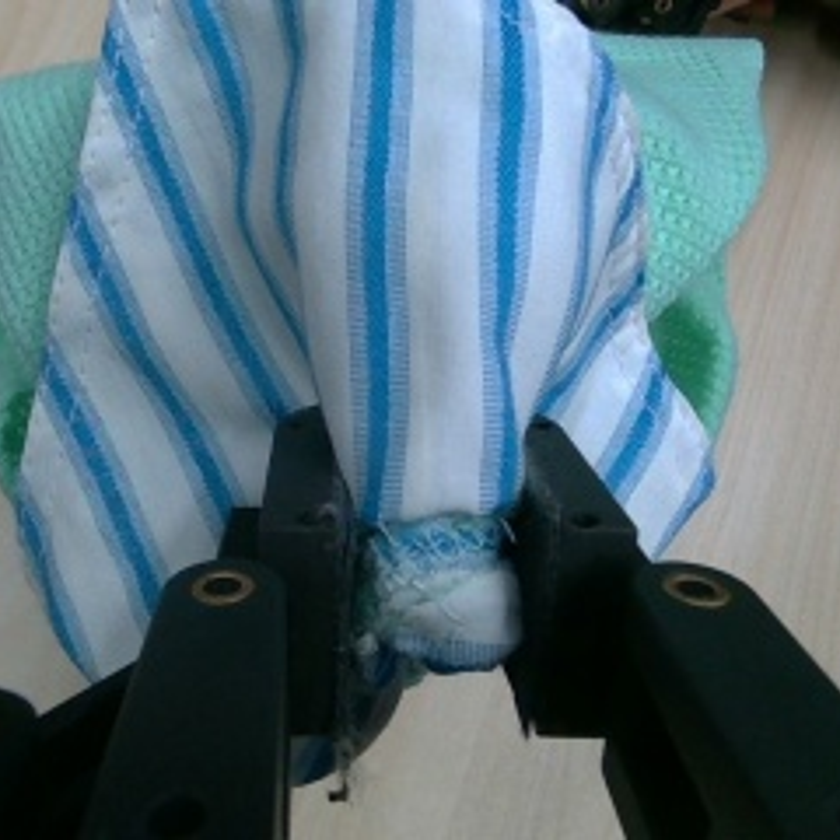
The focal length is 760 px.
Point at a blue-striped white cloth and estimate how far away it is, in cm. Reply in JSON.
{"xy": [355, 246], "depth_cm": 8.3}
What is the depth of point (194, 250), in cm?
10.2
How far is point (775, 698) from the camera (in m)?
0.06
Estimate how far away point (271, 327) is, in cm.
10.0
